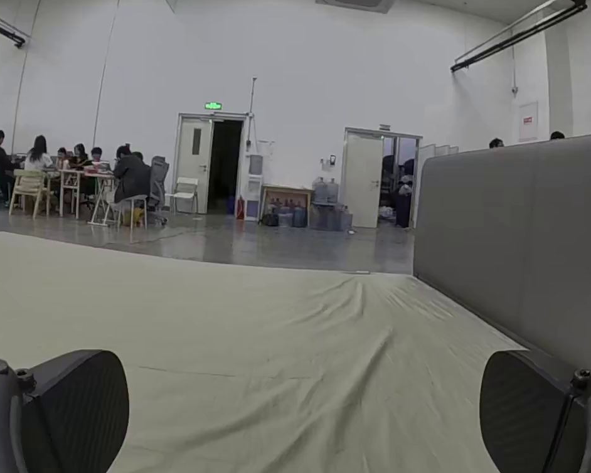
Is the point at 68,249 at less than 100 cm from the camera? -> No.
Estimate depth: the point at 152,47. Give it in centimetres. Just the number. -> 657
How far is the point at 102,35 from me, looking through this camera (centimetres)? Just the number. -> 641
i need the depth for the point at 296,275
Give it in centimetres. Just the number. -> 139
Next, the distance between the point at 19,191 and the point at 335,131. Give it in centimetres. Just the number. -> 597
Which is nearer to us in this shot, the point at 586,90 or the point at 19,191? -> point at 19,191
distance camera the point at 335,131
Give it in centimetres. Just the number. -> 714
